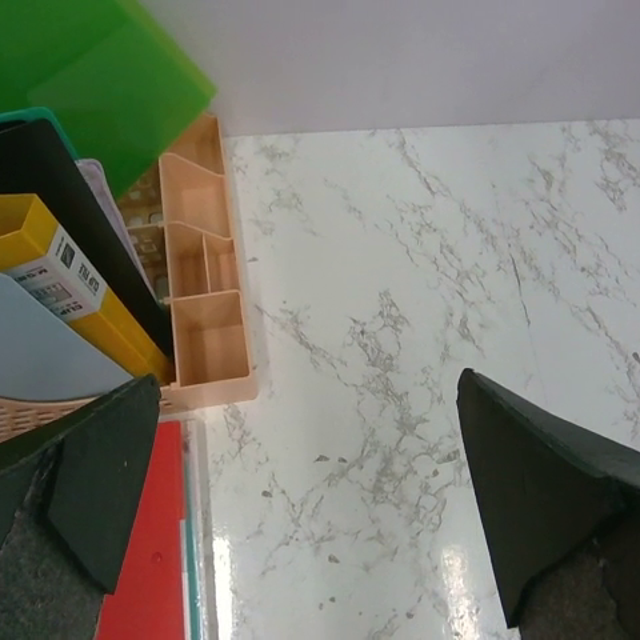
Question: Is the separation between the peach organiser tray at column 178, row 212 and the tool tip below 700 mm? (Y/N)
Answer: Y

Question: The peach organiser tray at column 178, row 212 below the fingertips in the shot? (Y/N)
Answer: N

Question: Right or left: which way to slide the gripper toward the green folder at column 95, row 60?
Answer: left

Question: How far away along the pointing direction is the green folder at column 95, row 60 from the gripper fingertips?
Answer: approx. 364 mm

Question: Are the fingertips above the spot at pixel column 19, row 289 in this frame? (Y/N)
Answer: N

